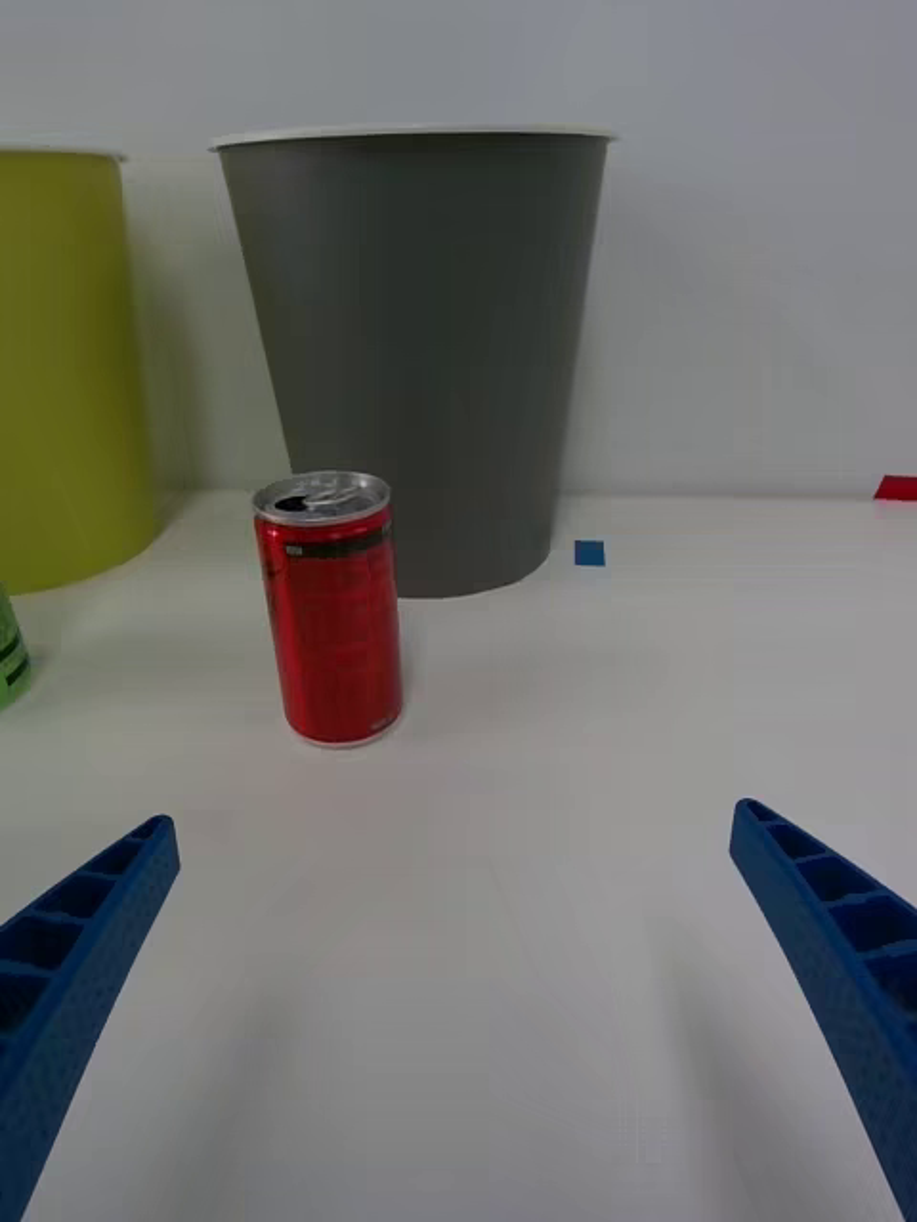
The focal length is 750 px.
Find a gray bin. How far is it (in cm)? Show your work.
Pixel: (417, 344)
Edges: (410, 130), (410, 596)
Size in pixels = 596 - 130 = 466 px
Real size ≈ 22.8 cm
Distance from the camera = focal length * real size / size in pixels = 750 * 22.8 / 466 = 36.7 cm
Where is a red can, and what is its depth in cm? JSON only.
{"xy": [327, 606], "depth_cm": 28.3}
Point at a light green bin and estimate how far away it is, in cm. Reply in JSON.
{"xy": [67, 363], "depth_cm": 40.4}
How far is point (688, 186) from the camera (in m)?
0.468
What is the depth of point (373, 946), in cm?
23.3
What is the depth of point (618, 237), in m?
0.486
